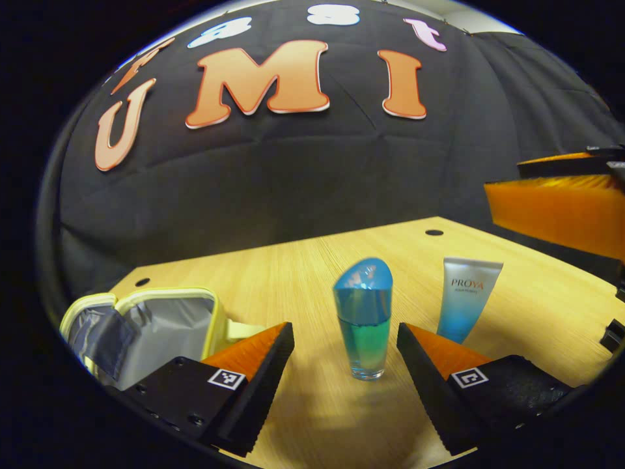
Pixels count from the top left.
[INFO] camera depth of the surface at <202, 203>: 0.527 m
[INFO] proximity winner the surface at <299, 324> vs the surface at <392, 385>: The surface at <392, 385>
[INFO] 3D dist the surface at <202, 203> to the surface at <392, 385>: 0.609 m
[INFO] depth reading for the surface at <502, 157>: 0.569 m
[INFO] nearer of the surface at <317, 103> and the surface at <387, 172>: The surface at <317, 103>
[INFO] the surface at <358, 130> depth estimate: 0.505 m
[INFO] 3D dist the surface at <317, 103> to the surface at <387, 172>: 0.309 m
